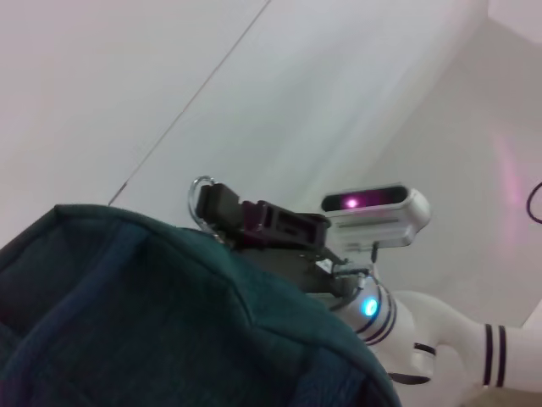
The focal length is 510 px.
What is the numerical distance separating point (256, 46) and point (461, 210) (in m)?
1.146

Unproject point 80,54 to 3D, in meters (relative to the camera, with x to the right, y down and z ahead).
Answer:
(-0.174, -0.142, 0.488)

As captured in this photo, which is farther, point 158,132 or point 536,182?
point 536,182

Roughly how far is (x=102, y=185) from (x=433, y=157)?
129.0 cm

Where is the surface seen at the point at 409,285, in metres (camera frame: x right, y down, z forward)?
(0.455, 0.251, 1.638)

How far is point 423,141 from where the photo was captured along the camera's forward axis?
1.694 m

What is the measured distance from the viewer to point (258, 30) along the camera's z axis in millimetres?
699

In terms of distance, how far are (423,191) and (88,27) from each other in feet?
4.513

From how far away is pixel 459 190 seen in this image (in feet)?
5.420

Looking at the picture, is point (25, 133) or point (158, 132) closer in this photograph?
point (25, 133)

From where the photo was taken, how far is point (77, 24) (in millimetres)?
465

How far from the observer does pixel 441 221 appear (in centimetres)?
164.9

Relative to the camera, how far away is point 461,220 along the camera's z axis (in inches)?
64.48

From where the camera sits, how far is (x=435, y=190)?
166.6 centimetres

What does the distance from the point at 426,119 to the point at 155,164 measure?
1231 mm

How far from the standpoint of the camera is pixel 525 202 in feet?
5.282

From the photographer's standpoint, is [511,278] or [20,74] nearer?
[20,74]
